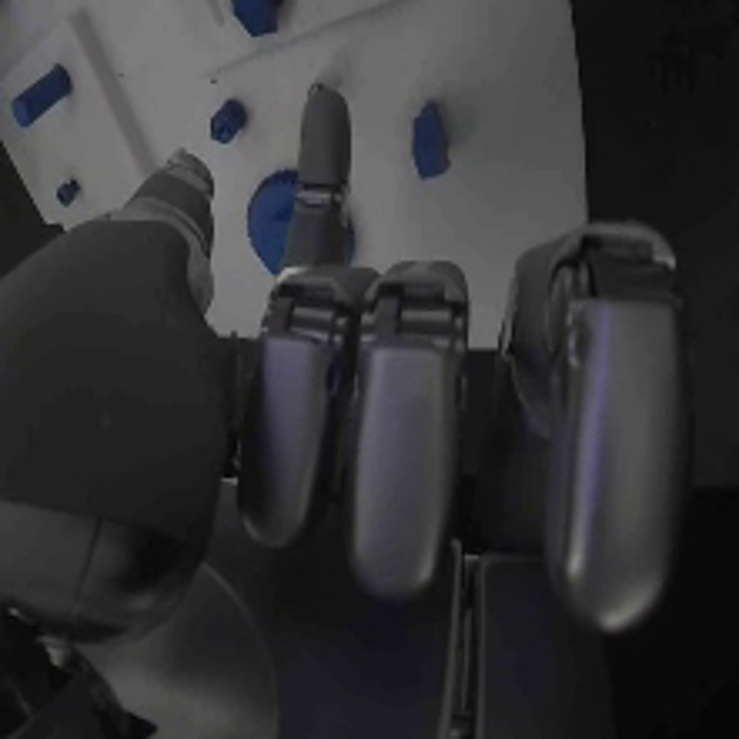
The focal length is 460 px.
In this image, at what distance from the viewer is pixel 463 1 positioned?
0.490 feet

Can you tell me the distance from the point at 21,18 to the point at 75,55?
0.212 feet

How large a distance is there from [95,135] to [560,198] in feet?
0.843

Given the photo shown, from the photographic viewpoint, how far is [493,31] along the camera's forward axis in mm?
154

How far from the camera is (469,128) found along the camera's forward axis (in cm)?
18.3

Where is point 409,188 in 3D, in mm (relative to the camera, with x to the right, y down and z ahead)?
(21, -67, 209)

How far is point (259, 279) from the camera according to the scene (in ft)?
0.912

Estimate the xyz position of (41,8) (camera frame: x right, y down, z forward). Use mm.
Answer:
(-188, -169, 179)

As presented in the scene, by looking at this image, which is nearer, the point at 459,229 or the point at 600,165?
the point at 600,165

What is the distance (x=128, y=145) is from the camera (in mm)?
219

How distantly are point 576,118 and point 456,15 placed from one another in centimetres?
5.9

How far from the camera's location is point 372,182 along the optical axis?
21.1 cm

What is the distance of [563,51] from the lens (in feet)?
0.501

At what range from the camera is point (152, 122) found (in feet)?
0.716

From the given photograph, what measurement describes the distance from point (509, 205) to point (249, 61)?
0.133 meters

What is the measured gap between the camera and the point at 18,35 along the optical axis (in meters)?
0.193

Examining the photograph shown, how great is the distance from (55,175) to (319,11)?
0.228 meters

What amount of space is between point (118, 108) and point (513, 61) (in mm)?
208

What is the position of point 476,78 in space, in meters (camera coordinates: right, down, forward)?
(0.048, -0.089, 0.168)
